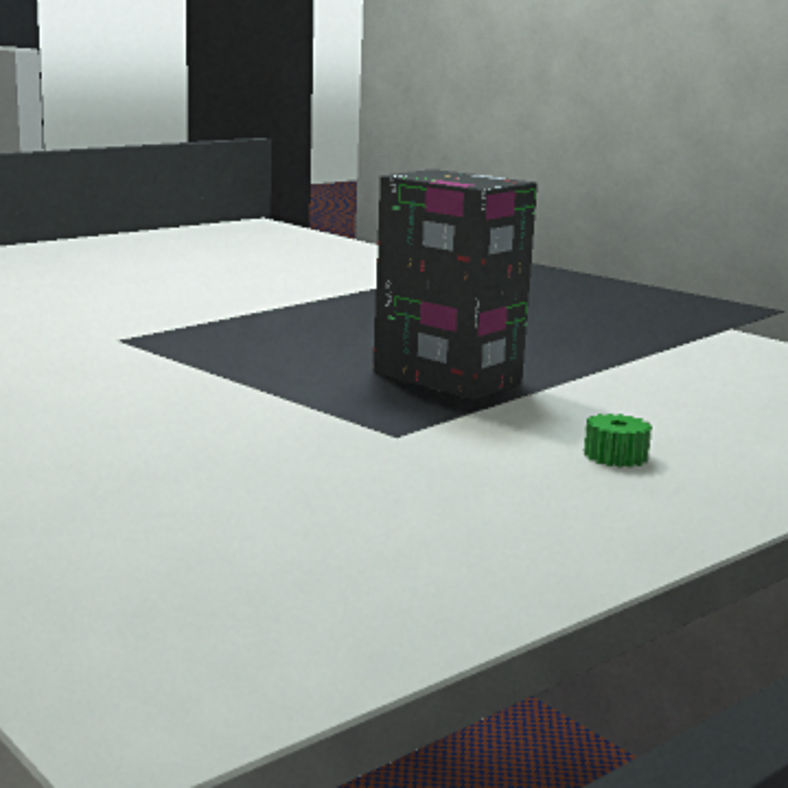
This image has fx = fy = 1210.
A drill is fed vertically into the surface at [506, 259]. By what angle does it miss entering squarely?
90 degrees

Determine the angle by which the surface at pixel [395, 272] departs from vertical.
0 degrees

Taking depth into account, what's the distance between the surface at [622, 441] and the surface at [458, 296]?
177 mm

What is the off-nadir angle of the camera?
73 degrees

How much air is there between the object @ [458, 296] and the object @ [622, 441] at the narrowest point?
114 mm

